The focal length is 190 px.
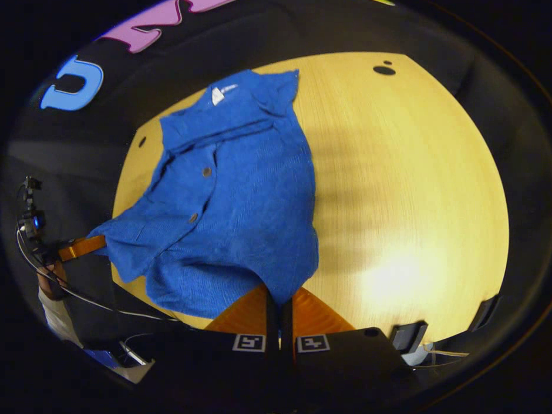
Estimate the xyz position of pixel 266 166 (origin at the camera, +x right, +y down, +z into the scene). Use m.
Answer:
(-0.017, -0.080, 0.319)

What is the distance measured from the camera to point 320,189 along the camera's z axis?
27.9 cm

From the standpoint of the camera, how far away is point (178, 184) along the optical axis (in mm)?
401

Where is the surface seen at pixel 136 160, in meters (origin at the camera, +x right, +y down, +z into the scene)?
(-0.554, -0.217, 0.576)

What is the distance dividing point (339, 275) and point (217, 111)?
0.495 m

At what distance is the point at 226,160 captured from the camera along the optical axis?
36.0cm

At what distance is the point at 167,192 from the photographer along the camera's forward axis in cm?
40.8

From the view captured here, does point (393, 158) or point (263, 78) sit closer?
point (393, 158)

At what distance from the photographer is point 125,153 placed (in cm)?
72.4

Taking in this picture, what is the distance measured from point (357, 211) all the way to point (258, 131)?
0.253m

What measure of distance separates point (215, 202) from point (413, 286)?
36.9 cm

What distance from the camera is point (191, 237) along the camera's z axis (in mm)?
323

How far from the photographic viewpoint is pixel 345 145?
0.916 feet

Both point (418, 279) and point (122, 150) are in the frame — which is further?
point (122, 150)

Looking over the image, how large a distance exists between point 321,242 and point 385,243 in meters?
0.093

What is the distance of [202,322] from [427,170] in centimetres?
51.6

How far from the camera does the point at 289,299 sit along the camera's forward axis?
0.378 feet

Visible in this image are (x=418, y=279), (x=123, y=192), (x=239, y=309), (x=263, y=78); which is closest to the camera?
(x=239, y=309)

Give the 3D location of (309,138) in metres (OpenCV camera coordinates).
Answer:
(0.060, -0.135, 0.306)

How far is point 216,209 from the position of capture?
332 mm

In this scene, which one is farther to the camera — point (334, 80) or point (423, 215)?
point (334, 80)

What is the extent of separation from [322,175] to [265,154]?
115 mm

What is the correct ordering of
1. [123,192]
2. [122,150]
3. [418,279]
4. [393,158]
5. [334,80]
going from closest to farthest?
1. [418,279]
2. [393,158]
3. [334,80]
4. [123,192]
5. [122,150]
